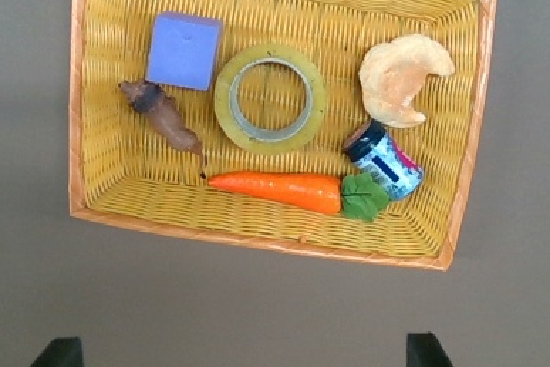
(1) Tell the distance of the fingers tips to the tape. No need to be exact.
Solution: My estimate: 0.41 m.
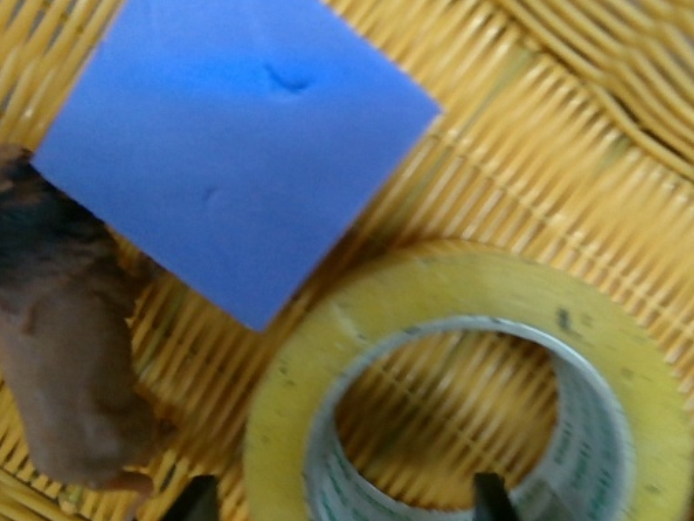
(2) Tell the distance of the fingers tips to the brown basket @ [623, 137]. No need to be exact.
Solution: My estimate: 0.13 m.
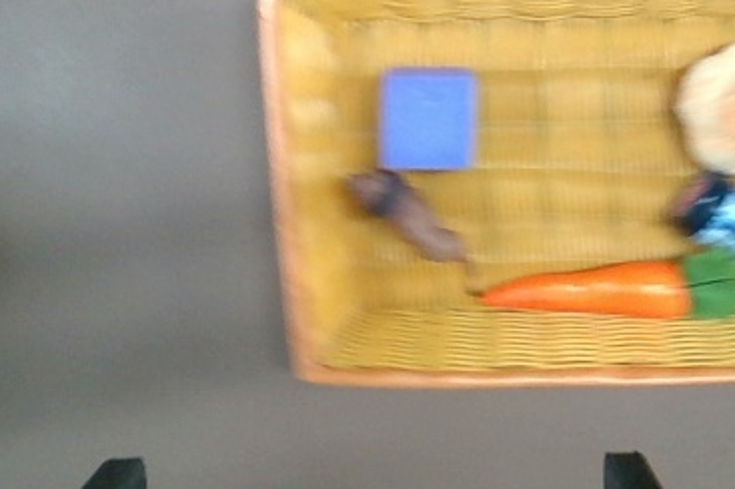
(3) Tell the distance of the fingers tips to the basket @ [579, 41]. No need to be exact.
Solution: My estimate: 0.44 m.
